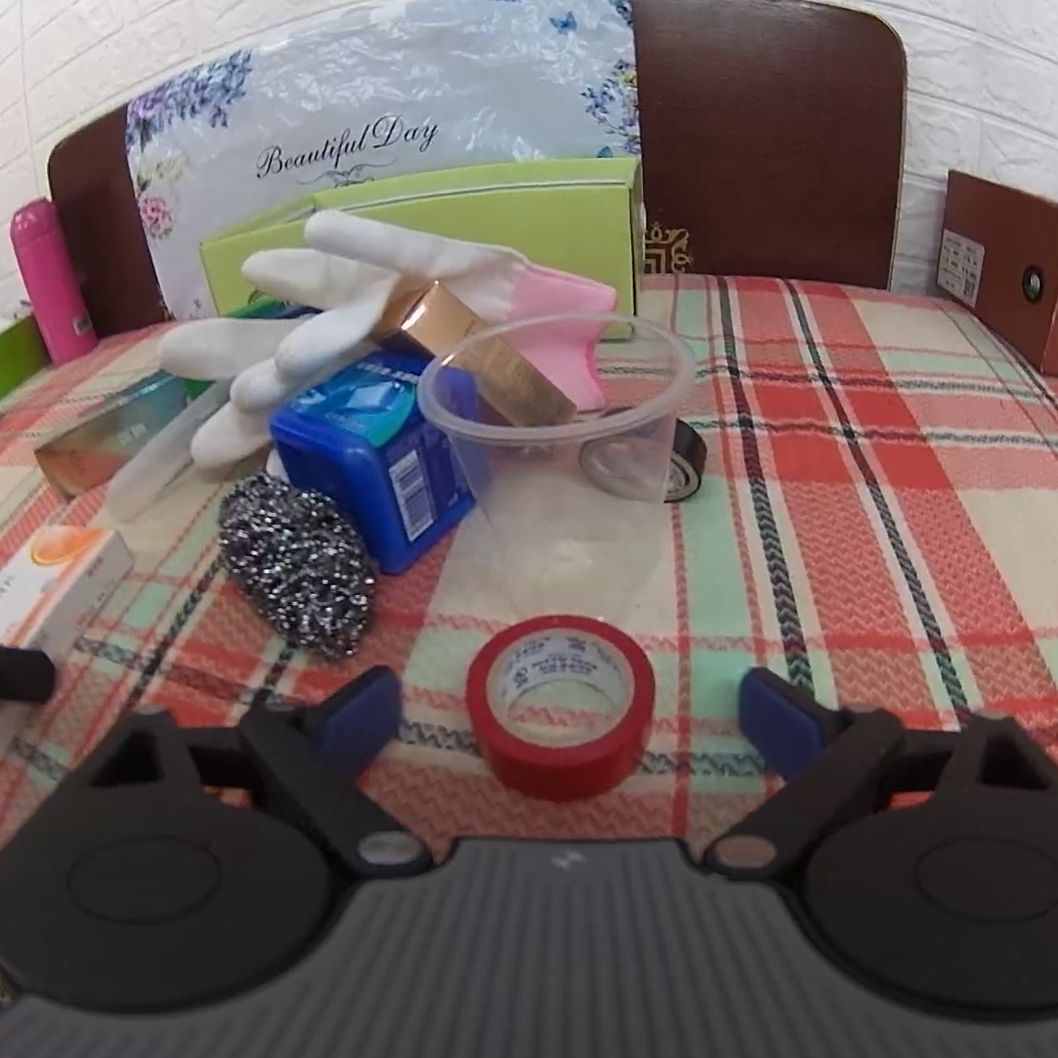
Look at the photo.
What is the distance between the camera and the red tape roll? I need it in cm. -> 15.8
In the real world, how wide is the red tape roll? I need it in cm. -> 4.4
Judging from the image, how far is the red tape roll @ (539, 652) from the green box @ (571, 215)? I need it in cm. -> 22.9
Please report the distance between the lens and the green box @ (571, 215). I need it in cm. -> 28.2
